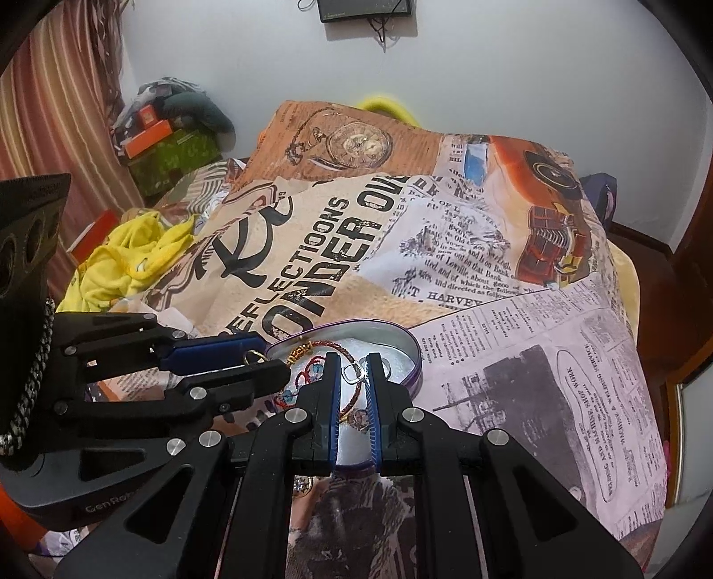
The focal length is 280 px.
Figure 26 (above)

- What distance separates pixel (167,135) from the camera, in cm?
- 103.0 centimeters, roughly.
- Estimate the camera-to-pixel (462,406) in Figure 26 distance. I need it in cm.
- Looks like 16.0 centimeters.
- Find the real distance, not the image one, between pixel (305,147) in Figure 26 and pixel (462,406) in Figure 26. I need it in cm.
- The distance is about 51.8 centimeters.
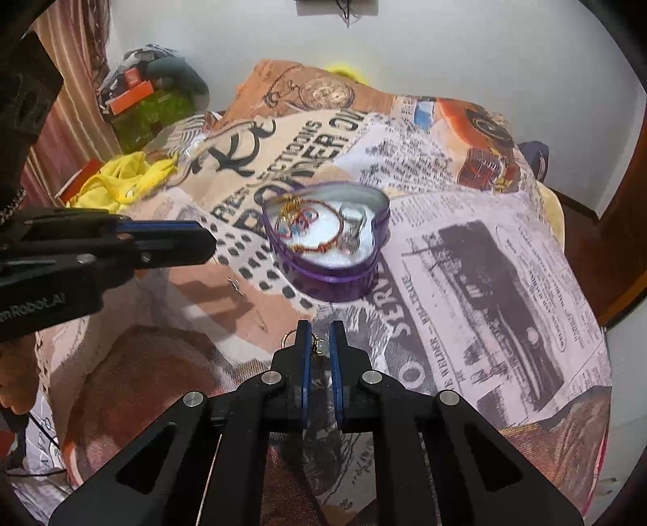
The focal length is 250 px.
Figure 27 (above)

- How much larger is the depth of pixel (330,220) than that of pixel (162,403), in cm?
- Around 8.5 centimeters deeper.
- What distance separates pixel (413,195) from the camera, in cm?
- Depth: 23.4 centimeters.
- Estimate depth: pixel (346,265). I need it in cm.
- 14.4 centimeters or so.
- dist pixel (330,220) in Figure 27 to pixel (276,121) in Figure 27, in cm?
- Looks like 22.2 centimeters.
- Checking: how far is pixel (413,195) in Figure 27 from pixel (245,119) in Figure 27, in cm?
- About 43.1 centimeters, straight-line.
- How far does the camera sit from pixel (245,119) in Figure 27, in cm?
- I'd estimate 46.9 centimeters.
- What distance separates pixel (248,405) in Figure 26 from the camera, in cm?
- 10.8 centimeters, roughly.
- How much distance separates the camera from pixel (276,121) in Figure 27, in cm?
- 31.4 centimeters, roughly.
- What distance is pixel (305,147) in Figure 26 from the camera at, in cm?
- About 48.8 centimeters.
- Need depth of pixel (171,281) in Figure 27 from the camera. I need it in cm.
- Close to 15.2 centimeters.
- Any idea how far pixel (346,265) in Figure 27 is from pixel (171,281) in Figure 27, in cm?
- I get 11.8 centimeters.
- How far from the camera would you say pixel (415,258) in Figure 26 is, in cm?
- It's 23.6 centimeters away.
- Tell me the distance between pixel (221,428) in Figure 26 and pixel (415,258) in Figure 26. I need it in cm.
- ~20.4 centimeters
